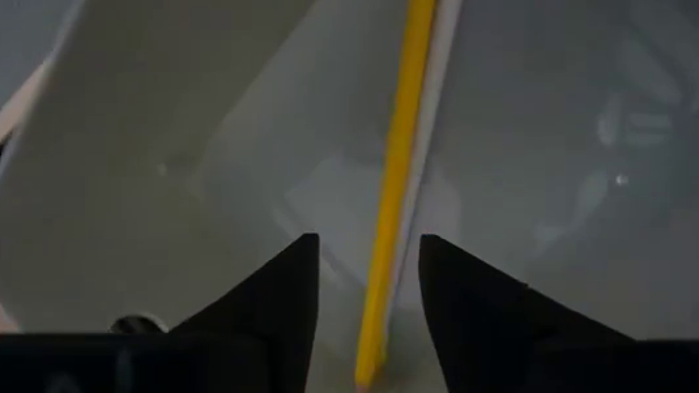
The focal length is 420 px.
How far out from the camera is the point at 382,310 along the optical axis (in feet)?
0.551

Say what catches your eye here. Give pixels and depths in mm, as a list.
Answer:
- yellow pencil (400, 170): 146 mm

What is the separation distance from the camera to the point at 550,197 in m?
0.139

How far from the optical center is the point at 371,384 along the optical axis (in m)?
0.184

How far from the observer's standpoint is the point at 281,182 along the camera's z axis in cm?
16.7

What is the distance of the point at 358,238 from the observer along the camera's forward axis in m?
0.164

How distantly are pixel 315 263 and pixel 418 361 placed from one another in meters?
0.105

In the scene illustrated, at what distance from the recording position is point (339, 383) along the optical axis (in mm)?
183

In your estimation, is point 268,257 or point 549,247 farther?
point 268,257

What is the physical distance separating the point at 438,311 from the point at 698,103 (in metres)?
0.098

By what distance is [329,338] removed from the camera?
183mm

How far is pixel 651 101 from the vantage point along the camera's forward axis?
0.123 meters

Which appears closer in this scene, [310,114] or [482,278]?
[482,278]

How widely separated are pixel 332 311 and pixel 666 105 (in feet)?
0.444

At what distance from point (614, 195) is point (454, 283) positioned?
0.082 m

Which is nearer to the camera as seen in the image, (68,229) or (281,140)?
(68,229)

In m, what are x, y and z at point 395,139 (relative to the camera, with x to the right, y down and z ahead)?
(0.015, -0.019, 0.143)

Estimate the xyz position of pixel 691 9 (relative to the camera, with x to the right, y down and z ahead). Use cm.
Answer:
(9.2, -5.0, 11.4)
